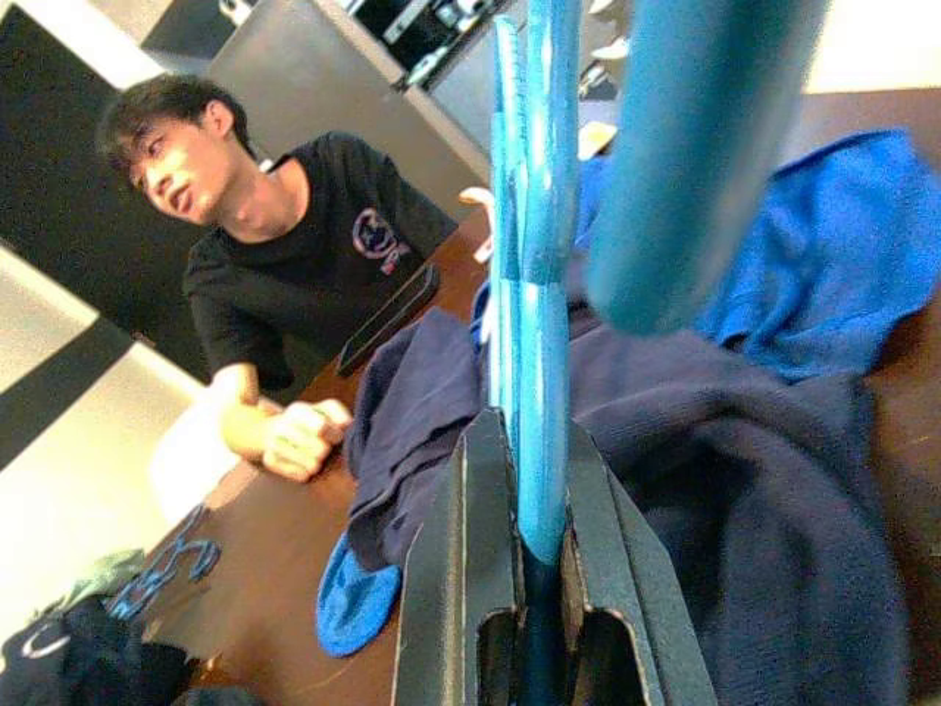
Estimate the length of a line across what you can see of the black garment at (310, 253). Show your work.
Actual span ~ 40.4 cm
Edges: (208, 356), (395, 169)
Span in pixels = sqrt((395 - 208)**2 + (356 - 169)**2) = 264 px
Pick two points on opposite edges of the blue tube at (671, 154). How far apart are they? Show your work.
Actual span ~ 1.7 cm
Edges: (617, 143), (767, 174)
Span in pixels = sqrt((767 - 617)**2 + (174 - 143)**2) = 153 px
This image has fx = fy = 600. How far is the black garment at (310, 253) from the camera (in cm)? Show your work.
Distance from the camera = focal length * actual span / span in pixels = 600 * 40.4 / 264 = 91.8 cm
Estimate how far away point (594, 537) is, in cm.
7.3
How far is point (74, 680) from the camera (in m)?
0.425
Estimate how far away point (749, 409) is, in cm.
16.0
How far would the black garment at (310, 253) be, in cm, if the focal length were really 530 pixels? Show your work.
Distance from the camera = focal length * actual span / span in pixels = 530 * 40.4 / 264 = 81.1 cm
